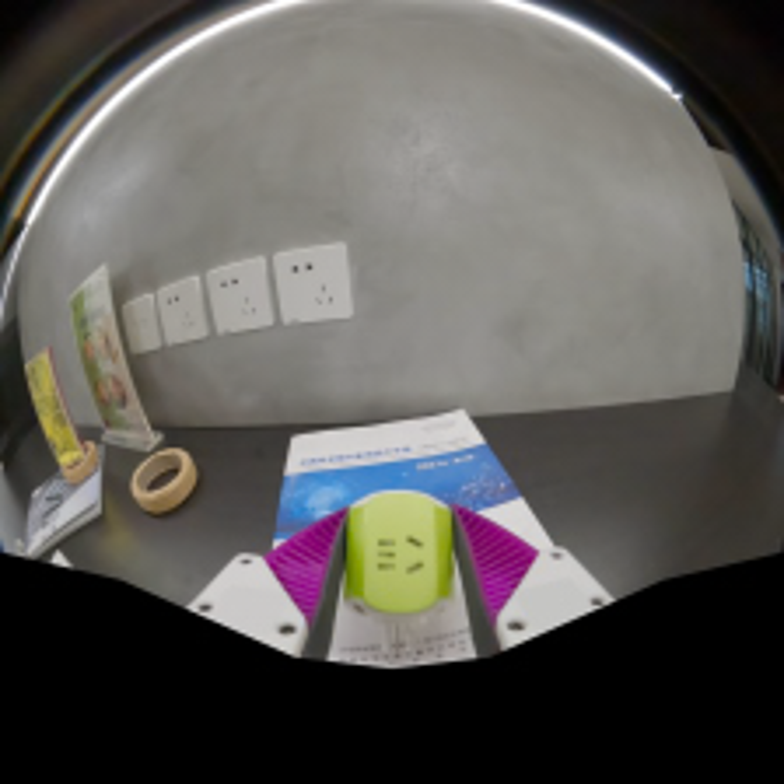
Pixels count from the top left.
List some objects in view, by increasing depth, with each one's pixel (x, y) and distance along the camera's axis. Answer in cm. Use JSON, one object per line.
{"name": "beige tape roll", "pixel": [169, 498], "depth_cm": 25.8}
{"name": "blue and white book", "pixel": [449, 460], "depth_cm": 29.6}
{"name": "white wall socket", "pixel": [313, 285], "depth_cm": 33.1}
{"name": "white wall socket", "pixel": [239, 295], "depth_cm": 33.4}
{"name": "white wall socket", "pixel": [180, 306], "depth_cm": 33.7}
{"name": "white wall socket", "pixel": [141, 316], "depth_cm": 34.3}

